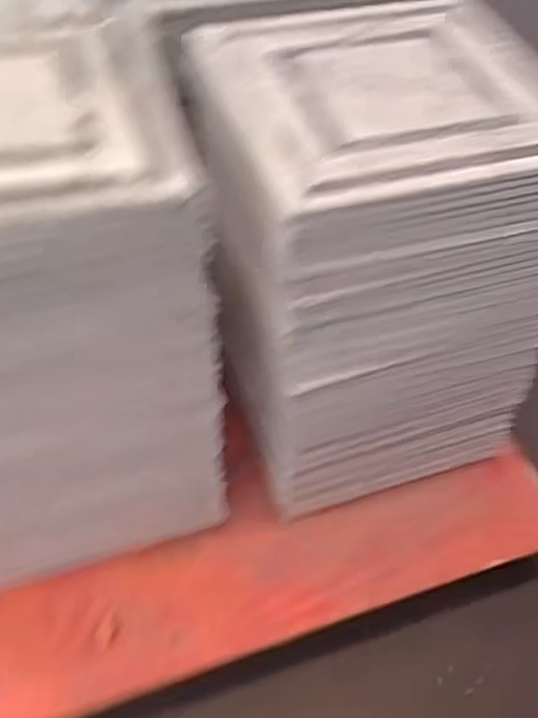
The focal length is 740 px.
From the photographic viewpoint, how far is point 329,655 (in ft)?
3.91

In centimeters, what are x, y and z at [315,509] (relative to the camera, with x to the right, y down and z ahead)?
(7.7, 25.1, 120.8)

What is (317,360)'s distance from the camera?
3.013 feet

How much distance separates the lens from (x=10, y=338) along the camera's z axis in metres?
0.78

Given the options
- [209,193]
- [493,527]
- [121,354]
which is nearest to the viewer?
[209,193]

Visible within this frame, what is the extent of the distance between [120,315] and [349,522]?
0.59 meters

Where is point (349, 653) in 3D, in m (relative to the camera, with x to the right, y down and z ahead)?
(0.134, 0.492, 1.196)

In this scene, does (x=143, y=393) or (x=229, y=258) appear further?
(x=229, y=258)

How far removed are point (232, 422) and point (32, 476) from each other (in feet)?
1.18

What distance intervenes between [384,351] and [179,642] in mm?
521

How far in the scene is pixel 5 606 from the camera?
110.0 centimetres

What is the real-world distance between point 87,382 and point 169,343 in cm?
10.5

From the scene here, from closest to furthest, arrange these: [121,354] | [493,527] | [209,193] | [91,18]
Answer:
[209,193] → [121,354] → [91,18] → [493,527]

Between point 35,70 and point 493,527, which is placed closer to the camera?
point 35,70

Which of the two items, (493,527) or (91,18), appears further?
(493,527)

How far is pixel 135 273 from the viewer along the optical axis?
0.78 metres

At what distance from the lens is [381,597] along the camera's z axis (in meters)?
1.13

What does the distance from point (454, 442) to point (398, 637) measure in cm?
34.3

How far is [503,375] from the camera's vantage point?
1.09 m

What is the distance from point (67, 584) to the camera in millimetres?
1125

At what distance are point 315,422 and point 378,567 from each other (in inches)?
12.41

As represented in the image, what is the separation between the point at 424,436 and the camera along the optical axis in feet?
3.75

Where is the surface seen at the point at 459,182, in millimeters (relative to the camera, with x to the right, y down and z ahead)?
(202, -186, 792)
